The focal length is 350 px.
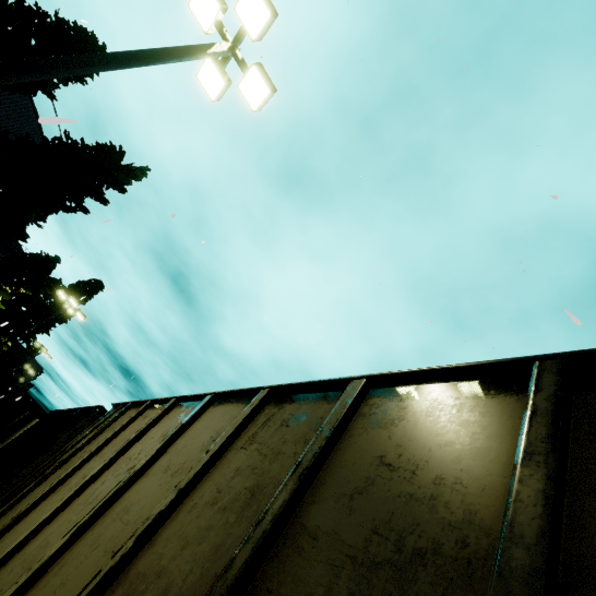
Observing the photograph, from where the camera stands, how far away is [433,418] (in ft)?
5.97

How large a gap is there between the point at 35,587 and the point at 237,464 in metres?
1.94

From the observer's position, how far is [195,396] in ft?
14.6

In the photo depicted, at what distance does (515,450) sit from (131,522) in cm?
280

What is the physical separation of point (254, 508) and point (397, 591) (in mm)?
1035

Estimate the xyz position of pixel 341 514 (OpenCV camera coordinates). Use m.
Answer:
(0.20, 1.03, 1.60)

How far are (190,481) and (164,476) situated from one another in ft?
2.23

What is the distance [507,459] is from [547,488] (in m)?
0.26

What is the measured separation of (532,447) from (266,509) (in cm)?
129

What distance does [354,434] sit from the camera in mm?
2069

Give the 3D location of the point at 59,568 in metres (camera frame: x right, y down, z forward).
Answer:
(-1.93, 2.19, 2.67)

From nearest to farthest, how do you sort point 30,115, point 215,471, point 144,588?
point 144,588, point 215,471, point 30,115

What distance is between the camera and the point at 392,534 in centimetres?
137

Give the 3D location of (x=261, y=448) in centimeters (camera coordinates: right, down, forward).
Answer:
(-28, 113, 254)

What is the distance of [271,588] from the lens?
1.46m

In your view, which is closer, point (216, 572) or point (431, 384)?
point (216, 572)

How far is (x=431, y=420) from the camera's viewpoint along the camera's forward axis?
1.82m

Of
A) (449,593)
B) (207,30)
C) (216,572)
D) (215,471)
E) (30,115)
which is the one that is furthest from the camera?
(30,115)

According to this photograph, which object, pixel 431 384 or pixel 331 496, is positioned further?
pixel 431 384

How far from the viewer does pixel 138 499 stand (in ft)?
9.70

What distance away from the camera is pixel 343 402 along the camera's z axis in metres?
2.31

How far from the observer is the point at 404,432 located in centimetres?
185
